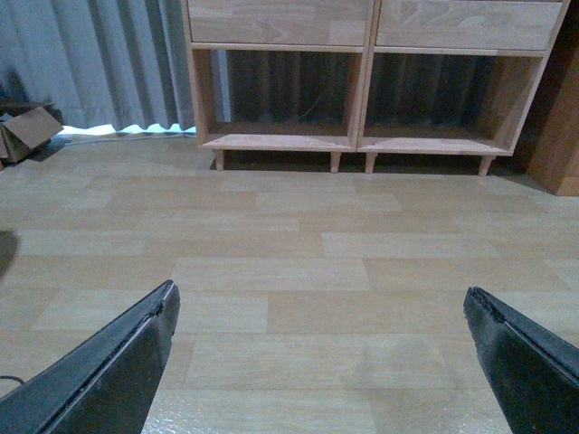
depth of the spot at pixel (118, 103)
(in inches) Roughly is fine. 63 inches
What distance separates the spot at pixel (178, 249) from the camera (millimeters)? 973 millimeters
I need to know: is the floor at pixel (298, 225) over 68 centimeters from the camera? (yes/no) yes
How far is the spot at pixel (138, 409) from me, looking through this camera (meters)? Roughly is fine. 0.08 meters
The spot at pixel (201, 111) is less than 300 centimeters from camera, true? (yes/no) yes
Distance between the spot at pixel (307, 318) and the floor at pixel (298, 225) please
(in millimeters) 363 millimeters
